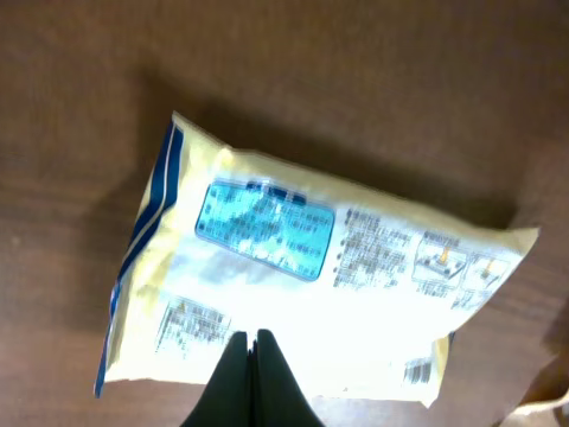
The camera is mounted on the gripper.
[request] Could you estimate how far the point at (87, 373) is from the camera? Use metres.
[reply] 0.201 m, roughly.
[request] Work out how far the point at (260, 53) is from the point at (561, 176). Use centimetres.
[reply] Around 20.2 cm, point to point.
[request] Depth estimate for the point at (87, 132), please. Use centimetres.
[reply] 16.0 cm, roughly.
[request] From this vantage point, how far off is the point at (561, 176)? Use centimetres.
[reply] That's 24.7 cm.
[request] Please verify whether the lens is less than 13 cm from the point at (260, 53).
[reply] No
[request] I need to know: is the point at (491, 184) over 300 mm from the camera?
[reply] No
